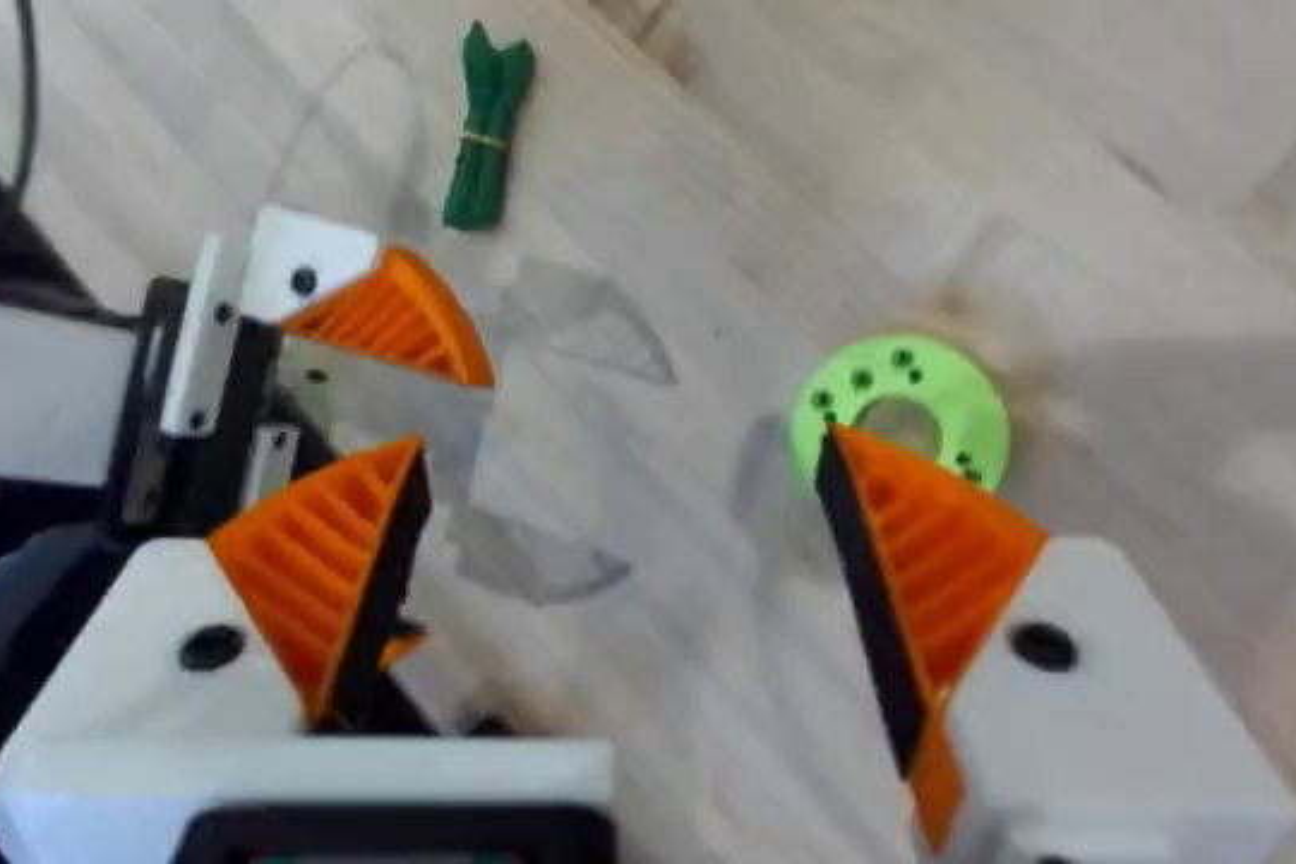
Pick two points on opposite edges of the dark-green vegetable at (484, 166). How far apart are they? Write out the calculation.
Real span ~ 8.9 cm
Edges: (477, 231), (499, 49)
Span in pixels = sqrt((499 - 477)**2 + (231 - 49)**2) = 183 px
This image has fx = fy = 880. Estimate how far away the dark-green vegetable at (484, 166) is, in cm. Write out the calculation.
Depth = focal length * real span / span in pixels = 880 * 8.9 / 183 = 42.8 cm
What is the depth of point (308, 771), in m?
0.119
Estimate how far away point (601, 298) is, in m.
0.447
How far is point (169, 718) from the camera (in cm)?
13.0
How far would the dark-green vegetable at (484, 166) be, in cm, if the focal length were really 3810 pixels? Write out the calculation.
Depth = focal length * real span / span in pixels = 3810 * 8.9 / 183 = 185.3 cm
